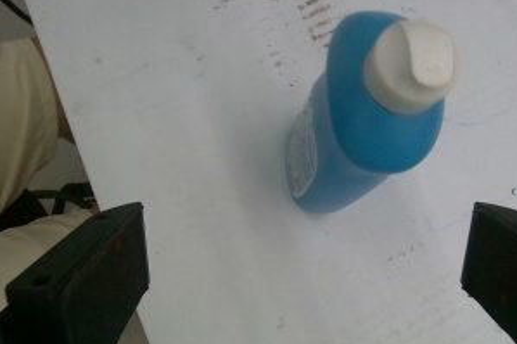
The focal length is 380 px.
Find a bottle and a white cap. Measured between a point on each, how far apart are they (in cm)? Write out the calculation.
Bottle: pixel (365, 132), depth ≈ 15.4 cm
White cap: pixel (410, 64), depth ≈ 12.8 cm
Difference across the image ≈ 2.0 cm
Depth difference = 15.4 − 12.8 = 2.6 cm
Distance = √(difference across the image² + depth difference²) = √(2.0² + 2.6²) = 3.3 cm
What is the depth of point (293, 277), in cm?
30.3
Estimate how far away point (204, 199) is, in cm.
30.7
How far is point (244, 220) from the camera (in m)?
0.308
